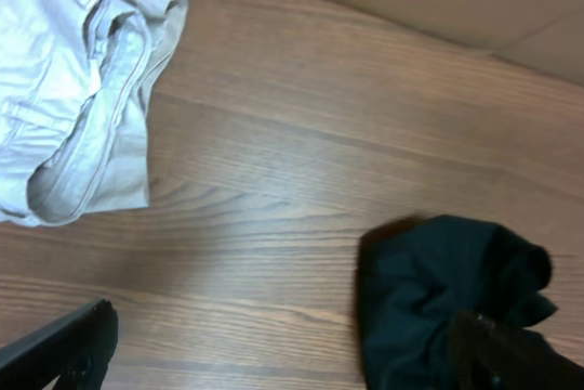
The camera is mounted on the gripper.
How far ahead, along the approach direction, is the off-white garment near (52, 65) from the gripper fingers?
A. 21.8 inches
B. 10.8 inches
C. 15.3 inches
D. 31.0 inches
B. 10.8 inches

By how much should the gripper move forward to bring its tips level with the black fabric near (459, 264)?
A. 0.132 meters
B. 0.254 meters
B. 0.254 meters

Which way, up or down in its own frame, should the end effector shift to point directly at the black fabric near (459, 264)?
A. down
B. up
A. down

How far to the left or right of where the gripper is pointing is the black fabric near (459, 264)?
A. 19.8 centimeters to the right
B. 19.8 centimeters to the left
A. 19.8 centimeters to the right

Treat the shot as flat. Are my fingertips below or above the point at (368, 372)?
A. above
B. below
A. above

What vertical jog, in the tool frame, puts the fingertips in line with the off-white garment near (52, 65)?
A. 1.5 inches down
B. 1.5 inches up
B. 1.5 inches up

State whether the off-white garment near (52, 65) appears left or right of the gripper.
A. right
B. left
B. left

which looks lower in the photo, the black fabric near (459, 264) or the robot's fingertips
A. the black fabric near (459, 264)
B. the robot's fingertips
B. the robot's fingertips

